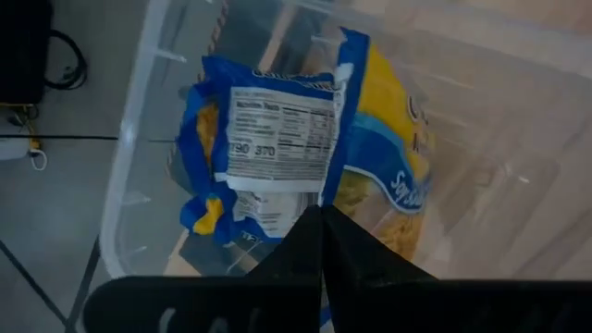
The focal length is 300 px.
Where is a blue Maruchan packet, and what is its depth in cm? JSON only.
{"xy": [264, 109], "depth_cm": 17.5}
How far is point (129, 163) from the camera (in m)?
0.165
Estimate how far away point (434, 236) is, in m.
0.243
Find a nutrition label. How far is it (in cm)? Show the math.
Location: (280, 135)
Edge pixels: (276, 179), (282, 92)
Size in pixels = √((282 - 276)² + (179 - 92)²) = 87 px
Real size ≈ 5.2 cm
Depth = focal length · real size / size in pixels = 300 · 5.2 / 87 = 17.9 cm
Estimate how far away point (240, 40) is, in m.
0.261
